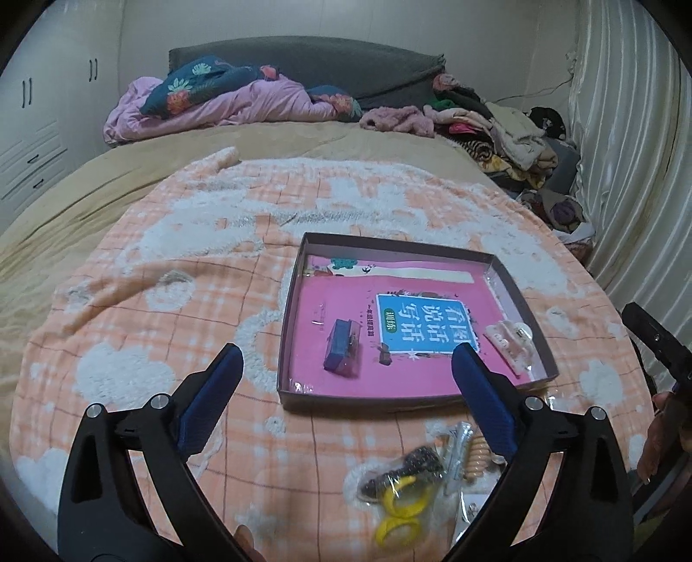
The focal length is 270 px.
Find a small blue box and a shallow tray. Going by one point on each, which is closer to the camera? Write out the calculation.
Small blue box: pixel (342, 349), depth ~ 23.2 cm
Shallow tray: pixel (291, 311), depth ~ 26.8 cm
Depths: 23.2 < 26.8
Closer to the camera: small blue box
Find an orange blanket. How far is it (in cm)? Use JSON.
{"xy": [173, 303], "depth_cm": 27.5}
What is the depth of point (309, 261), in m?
0.36
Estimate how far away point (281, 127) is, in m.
1.09
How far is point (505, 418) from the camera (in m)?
0.06
